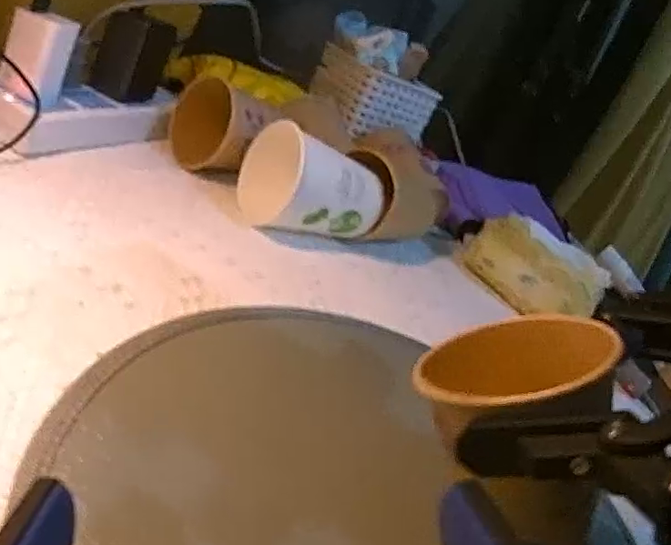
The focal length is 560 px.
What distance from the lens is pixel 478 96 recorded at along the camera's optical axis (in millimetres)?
1181

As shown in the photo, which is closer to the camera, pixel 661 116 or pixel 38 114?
pixel 38 114

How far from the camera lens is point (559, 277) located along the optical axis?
0.450m

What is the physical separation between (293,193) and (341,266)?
6.6 centimetres

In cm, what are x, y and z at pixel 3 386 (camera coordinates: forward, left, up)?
(16.3, 11.3, -3.7)

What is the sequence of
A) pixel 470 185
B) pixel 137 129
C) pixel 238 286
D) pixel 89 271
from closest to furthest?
pixel 89 271, pixel 238 286, pixel 137 129, pixel 470 185

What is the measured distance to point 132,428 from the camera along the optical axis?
6.94 inches

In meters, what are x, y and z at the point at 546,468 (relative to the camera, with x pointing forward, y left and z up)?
(0.141, -0.061, -0.052)

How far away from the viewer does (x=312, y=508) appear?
0.186 m

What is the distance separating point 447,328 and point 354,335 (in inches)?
3.90

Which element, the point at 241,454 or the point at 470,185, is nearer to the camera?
the point at 241,454

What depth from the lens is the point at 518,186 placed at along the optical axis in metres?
0.709

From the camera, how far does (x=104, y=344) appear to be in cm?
20.7

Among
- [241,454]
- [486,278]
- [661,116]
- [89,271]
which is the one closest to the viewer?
[241,454]

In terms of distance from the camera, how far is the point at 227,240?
13.16 inches

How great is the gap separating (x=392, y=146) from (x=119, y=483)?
40.7 cm

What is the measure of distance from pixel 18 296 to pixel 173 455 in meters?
0.098

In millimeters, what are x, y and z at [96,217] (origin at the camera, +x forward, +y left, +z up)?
(285, 130, 33)

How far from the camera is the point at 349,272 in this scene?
0.378m

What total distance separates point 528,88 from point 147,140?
945mm

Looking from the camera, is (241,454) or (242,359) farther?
(242,359)

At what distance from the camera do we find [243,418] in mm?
208

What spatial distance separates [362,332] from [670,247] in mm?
1102
